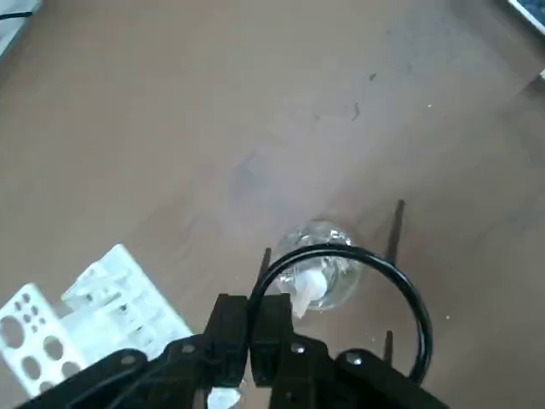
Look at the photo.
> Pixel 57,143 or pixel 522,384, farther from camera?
pixel 57,143
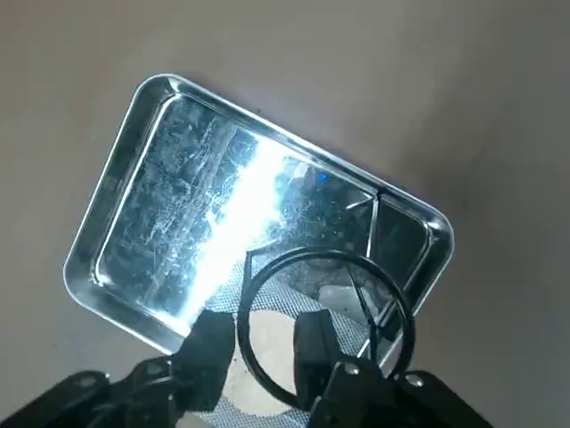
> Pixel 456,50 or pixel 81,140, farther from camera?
pixel 81,140
